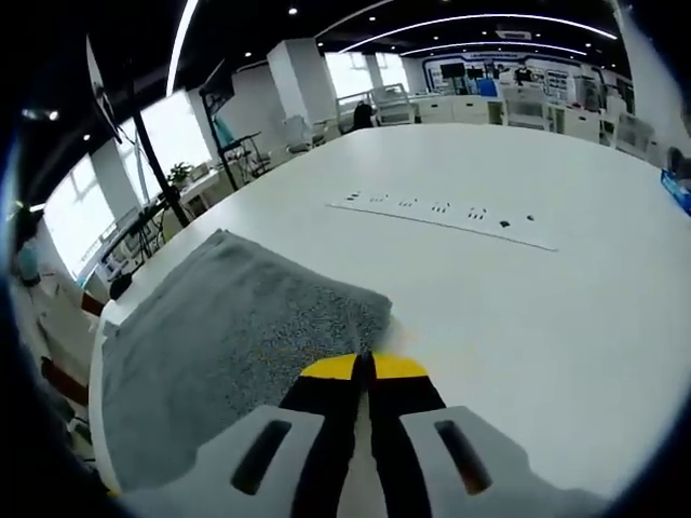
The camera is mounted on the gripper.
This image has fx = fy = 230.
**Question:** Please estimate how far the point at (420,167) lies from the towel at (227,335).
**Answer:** 35.4 cm

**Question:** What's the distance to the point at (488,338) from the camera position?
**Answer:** 11.3 cm

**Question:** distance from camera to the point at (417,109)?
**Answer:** 217.8 cm

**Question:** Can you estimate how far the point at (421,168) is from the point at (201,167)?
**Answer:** 297.4 cm

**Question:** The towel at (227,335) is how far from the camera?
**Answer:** 15.1 cm

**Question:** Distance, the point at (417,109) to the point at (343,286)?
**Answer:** 269.9 cm

